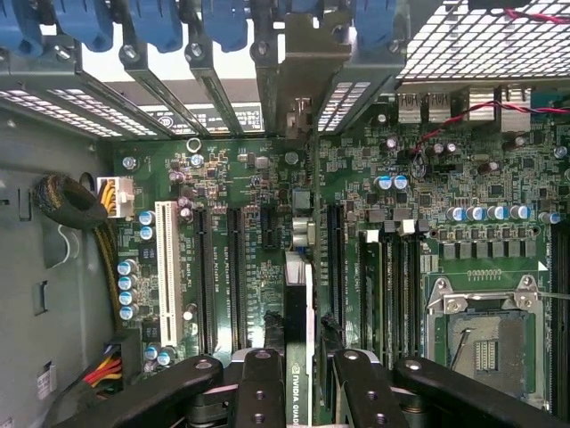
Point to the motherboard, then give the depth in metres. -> (223, 178), 0.217 m
